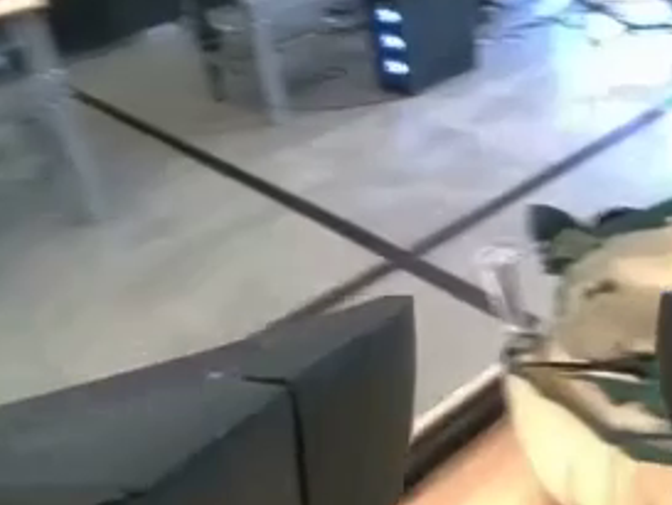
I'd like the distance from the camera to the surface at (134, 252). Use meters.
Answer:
2.813 meters
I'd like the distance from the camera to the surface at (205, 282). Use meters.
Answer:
2.556 meters
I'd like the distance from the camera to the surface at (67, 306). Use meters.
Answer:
2.599 meters
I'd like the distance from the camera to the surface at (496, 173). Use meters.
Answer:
2.794 meters
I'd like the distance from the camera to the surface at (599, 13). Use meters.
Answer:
3.996 meters
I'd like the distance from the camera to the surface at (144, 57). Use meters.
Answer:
4.940 meters
